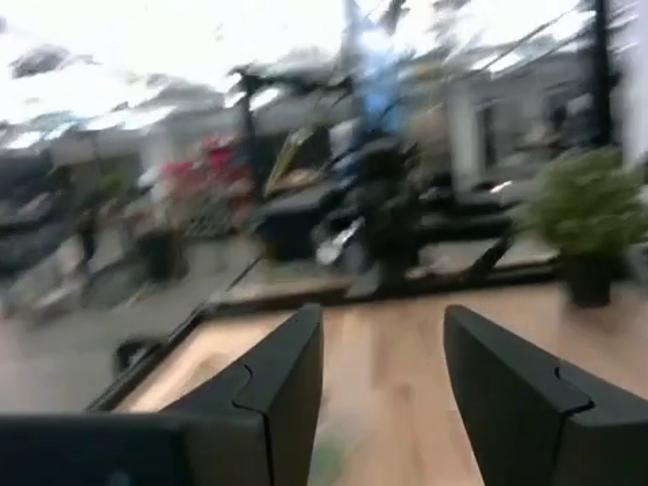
If I drew a straight line from the surface at (x=602, y=258) to the surface at (x=145, y=89), how long would it be?
(A) 221 cm (B) 372 cm (C) 131 cm (D) 626 cm
Answer: (B) 372 cm
If I drew a straight line from the surface at (x=188, y=350) to the surface at (x=440, y=33), how long would it be?
(A) 498 cm (B) 333 cm
Answer: (B) 333 cm
If I drew a straight line from the surface at (x=496, y=359) to the surface at (x=532, y=249), how long would it be?
(A) 119 cm (B) 62 cm
Answer: (B) 62 cm
Who's farther from the camera here, the surface at (x=145, y=89) or the surface at (x=496, y=359)?
(A) the surface at (x=145, y=89) (B) the surface at (x=496, y=359)
Answer: (A) the surface at (x=145, y=89)
Which is nearer to us in this shot, the surface at (x=188, y=350) or the surface at (x=532, y=249)?
(A) the surface at (x=188, y=350) (B) the surface at (x=532, y=249)
Answer: (A) the surface at (x=188, y=350)
From this vantage point, how far off is the surface at (x=440, y=33)?
(A) 321 cm (B) 177 cm
Answer: (A) 321 cm
